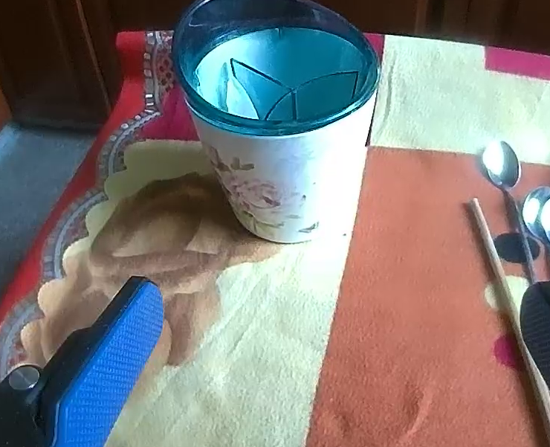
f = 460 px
How far off is the surface at (389, 407) from whoever took this picture in inches? Just the number.
9.6
Determine the distance from the surface at (241, 183) to the surface at (258, 297). Answer in inches. Just the number.
3.0
From the camera, how far is the surface at (241, 183) in inches? Just the number.
10.8
camera to the surface at (258, 297) distance pls
Answer in inches. Just the number.
11.8
the camera and the surface at (205, 270) more than 17 inches apart? Return a boolean.
false
How far from the camera would you say the surface at (437, 383) is in inches? Just the number.
9.8
